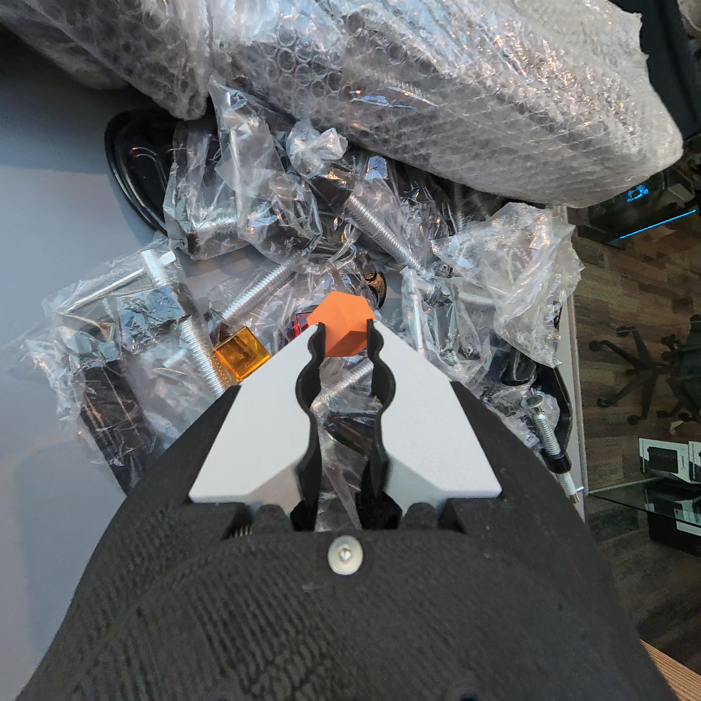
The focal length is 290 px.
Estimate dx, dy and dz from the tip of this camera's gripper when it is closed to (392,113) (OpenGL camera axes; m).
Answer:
(0.028, 0.135, -0.031)

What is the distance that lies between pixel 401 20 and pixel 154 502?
24.3 cm

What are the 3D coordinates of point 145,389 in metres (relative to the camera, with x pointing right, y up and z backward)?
(-0.122, -0.023, -0.176)

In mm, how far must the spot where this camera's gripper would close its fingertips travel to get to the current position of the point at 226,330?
85

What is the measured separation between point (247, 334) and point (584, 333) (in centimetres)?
238.9

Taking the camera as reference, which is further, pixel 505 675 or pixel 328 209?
pixel 328 209

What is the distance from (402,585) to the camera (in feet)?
0.153

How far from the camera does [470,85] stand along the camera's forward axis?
174 mm

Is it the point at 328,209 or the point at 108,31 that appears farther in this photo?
the point at 328,209

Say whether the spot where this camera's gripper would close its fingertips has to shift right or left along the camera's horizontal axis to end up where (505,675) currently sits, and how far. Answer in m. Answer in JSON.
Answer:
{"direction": "right", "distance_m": 0.022}

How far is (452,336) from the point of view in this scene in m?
0.214

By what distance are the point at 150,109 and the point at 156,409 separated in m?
0.194

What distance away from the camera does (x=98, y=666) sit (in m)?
0.039

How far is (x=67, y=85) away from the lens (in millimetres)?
187

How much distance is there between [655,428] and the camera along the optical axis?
216.2cm

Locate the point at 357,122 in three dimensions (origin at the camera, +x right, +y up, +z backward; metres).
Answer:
(0.005, 0.145, -0.187)

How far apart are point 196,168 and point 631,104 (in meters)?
0.302

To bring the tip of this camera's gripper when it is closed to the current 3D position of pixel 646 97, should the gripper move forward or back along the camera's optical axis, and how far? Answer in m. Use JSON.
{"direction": "forward", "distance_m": 0.063}

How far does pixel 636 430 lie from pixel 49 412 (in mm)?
2968

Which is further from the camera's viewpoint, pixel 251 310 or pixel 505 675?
pixel 251 310

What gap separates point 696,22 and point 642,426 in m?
2.273

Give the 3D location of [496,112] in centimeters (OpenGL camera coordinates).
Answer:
(9.3, 15.1, -18.7)

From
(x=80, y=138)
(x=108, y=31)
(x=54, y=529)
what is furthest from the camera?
(x=80, y=138)

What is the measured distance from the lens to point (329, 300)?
15.2cm

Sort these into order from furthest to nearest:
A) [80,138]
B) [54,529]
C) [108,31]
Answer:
1. [80,138]
2. [54,529]
3. [108,31]

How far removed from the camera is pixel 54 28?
14.9cm

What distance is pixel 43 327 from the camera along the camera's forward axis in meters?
0.169
